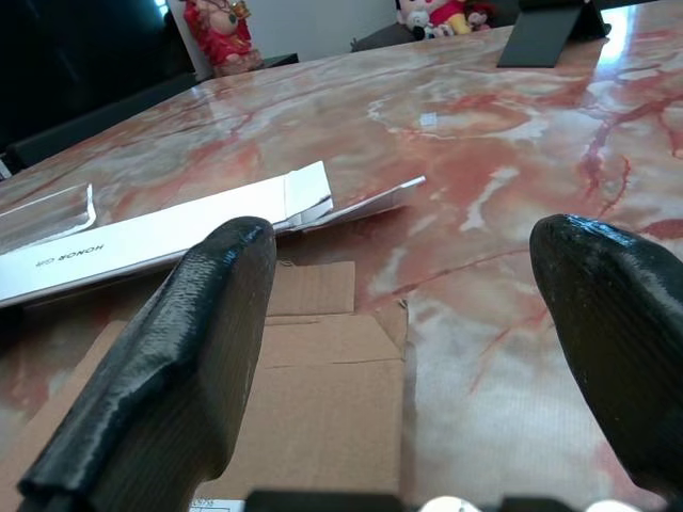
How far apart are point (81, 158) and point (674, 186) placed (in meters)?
0.656

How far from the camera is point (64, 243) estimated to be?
0.826 ft

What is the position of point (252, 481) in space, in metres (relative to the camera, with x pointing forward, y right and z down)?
(0.131, -0.027, 0.070)

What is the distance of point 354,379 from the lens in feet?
0.513

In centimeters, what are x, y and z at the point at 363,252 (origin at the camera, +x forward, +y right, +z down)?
(23.4, 1.3, 0.1)

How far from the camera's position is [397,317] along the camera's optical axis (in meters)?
0.181

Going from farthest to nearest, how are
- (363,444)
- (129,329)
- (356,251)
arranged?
(356,251), (363,444), (129,329)

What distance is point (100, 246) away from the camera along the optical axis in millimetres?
241

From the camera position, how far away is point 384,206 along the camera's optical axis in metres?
0.249

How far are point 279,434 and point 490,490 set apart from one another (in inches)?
2.63

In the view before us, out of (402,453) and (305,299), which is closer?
(402,453)

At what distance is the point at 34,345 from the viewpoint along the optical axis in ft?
0.775

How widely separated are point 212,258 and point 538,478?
11.1 cm

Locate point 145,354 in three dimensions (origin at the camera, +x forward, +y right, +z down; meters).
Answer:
(0.057, -0.026, 0.014)

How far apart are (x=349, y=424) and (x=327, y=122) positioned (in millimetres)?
360

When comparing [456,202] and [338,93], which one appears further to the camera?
[338,93]

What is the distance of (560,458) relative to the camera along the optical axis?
0.406ft

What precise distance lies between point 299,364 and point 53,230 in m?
0.310

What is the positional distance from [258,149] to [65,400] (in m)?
0.292

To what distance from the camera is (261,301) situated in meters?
0.094

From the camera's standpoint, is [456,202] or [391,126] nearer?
[456,202]

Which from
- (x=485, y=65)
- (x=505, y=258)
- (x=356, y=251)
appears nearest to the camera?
(x=505, y=258)

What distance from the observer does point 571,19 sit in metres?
0.418
